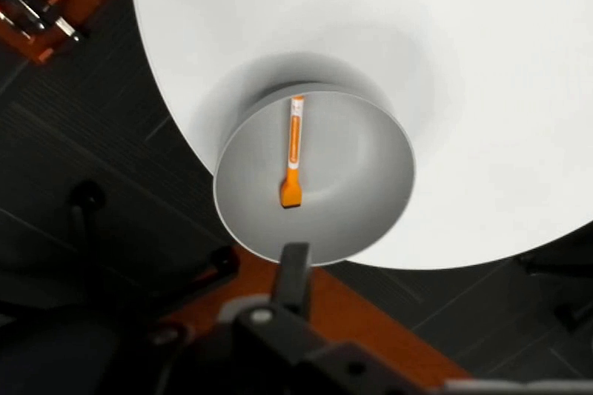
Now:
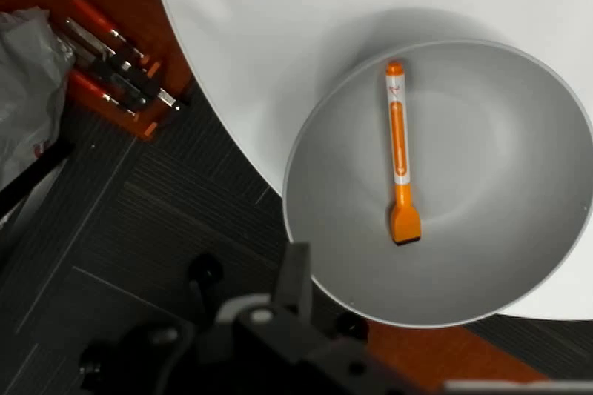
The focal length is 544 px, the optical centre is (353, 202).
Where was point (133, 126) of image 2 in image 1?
[27, 48]
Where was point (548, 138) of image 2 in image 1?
[391, 152]
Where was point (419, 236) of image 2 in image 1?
[299, 204]
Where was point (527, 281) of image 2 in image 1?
[367, 239]
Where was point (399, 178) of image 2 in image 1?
[291, 165]
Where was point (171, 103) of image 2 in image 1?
[70, 32]
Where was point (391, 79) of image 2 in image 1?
[294, 101]
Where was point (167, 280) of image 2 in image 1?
[46, 202]
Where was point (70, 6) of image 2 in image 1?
out of view
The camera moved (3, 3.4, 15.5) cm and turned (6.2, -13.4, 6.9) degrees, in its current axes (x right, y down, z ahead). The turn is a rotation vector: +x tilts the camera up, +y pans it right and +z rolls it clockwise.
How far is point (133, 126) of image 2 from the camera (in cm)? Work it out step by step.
In image 1: (27, 48)
Lens distortion: small
Corrected for the turn = (27, 48) rotated by (-6.2, 13.4, -6.9) degrees = (175, 150)
Parallax in x = 175 - 133 = 42 px
Pixels from centre = 175 - 353 = -178 px
Depth = (focal length × move right - pixels from centre × move ahead) / parallax = (544 × 3 - (-178) × 15.5) / 42 = (1632 - (-2759)) / 42 = 4391 / 42 = 104.5 cm
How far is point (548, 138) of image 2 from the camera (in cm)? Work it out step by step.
In image 1: (391, 152)
Lens distortion: small
Corrected for the turn = (391, 152) rotated by (-6.2, 13.4, -6.9) degrees = (520, 198)
Parallax in y = 198 - 138 = 60 px
Pixels from centre = 198 - 202 = -4 px
Depth = (focal length × move down - pixels from centre × move ahead) / parallax = (544 × 3.4 - (-4) × 15.5) / 60 = (1849.6 - (-62)) / 60 = 1911.6 / 60 = 31.9 cm
